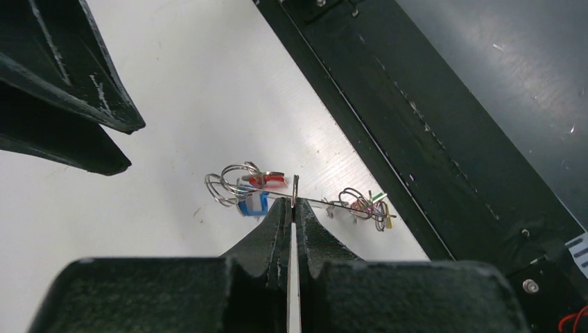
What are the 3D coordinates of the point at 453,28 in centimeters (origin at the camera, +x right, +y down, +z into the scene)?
(20.1, -18.3, 38.8)

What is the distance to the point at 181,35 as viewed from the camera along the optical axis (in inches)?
19.50

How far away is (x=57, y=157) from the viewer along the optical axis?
0.17m

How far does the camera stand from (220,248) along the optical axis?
414 mm

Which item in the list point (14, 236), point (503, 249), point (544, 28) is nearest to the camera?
point (503, 249)

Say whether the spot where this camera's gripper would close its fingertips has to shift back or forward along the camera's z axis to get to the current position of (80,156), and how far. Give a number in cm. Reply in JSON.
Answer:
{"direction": "forward", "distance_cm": 2.1}

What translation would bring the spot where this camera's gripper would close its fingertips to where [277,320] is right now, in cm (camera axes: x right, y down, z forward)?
(-0.3, 1.3, -8.8)

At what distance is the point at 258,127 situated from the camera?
16.97 inches

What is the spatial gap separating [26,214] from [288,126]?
1.595ft

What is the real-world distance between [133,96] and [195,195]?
8.35 inches

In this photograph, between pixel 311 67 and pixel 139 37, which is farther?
pixel 139 37

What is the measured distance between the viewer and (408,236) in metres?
0.36

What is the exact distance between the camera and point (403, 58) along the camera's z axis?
396mm

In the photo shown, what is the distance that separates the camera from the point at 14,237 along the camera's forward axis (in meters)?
0.51

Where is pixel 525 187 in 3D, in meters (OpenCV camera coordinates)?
(0.255, 0.021, 0.335)

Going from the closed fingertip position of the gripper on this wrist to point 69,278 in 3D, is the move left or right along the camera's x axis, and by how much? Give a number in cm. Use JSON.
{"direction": "left", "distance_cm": 2.4}

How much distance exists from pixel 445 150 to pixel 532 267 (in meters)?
0.15

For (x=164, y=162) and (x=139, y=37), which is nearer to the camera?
(x=164, y=162)

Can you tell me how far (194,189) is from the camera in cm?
44.0

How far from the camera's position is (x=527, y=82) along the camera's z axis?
1.163 ft

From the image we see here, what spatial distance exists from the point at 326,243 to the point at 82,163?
0.16 metres

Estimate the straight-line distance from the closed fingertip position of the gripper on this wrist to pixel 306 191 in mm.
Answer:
249

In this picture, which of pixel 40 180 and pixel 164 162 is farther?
pixel 40 180

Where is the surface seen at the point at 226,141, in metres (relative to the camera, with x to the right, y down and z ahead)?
(-0.105, -0.039, 0.440)

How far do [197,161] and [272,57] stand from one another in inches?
7.45

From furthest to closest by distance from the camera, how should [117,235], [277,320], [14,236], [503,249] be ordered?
[14,236], [117,235], [503,249], [277,320]

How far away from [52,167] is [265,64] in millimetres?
415
